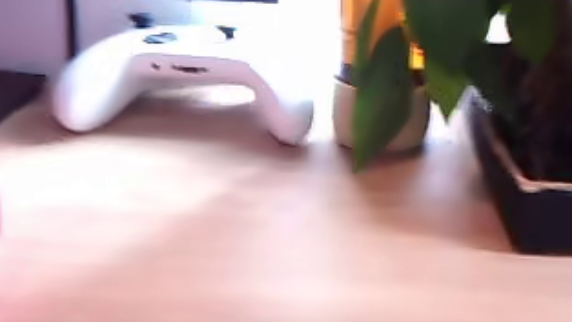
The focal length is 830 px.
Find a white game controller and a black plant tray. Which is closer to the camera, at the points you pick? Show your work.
White game controller: pixel (130, 64), depth ≈ 51.2 cm
Black plant tray: pixel (547, 215), depth ≈ 40.2 cm
Compare the depths: 40.2 < 51.2
Closer to the camera: black plant tray
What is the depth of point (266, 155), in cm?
49.7
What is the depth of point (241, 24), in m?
0.55
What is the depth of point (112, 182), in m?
0.45
